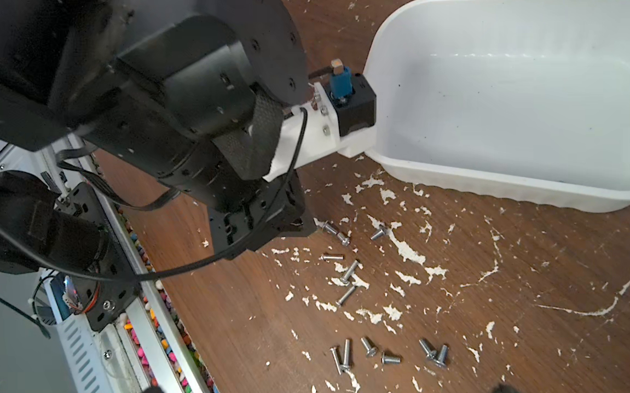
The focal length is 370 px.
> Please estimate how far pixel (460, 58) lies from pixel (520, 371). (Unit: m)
0.274 m
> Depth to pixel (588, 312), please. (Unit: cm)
It's about 27.1 cm away.
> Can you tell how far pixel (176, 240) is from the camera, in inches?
About 17.1 in from the camera.
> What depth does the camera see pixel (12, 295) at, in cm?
I'd estimate 49.5 cm.
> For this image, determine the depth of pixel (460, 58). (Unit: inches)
Close to 14.7 in.
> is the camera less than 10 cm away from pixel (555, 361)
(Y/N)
N
